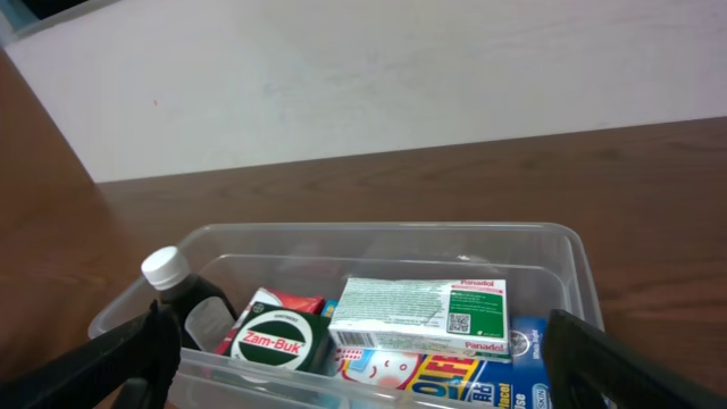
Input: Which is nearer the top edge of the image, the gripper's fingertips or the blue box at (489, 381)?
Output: The gripper's fingertips
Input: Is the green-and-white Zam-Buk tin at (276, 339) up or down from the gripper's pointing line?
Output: Down
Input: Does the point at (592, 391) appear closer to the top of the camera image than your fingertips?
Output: No
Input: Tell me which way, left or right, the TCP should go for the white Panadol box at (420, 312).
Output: Right
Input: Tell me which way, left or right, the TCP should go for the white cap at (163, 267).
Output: Left
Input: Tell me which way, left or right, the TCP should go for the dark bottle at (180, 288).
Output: Left
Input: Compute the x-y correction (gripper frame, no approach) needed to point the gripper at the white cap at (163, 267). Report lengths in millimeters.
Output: Left by 146 millimeters / down by 84 millimeters
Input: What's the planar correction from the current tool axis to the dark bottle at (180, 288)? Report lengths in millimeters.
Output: Left by 139 millimeters / down by 105 millimeters
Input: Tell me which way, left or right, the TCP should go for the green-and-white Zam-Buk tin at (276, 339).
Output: Left
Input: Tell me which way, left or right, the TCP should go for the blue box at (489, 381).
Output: Right
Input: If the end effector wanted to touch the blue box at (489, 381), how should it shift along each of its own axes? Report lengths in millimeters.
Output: Right by 76 millimeters / down by 116 millimeters / forward by 83 millimeters
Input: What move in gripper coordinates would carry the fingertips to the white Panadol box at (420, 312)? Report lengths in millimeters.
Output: Right by 39 millimeters / down by 96 millimeters / forward by 120 millimeters
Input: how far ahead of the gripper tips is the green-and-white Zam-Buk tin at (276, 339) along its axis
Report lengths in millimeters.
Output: 118 millimeters
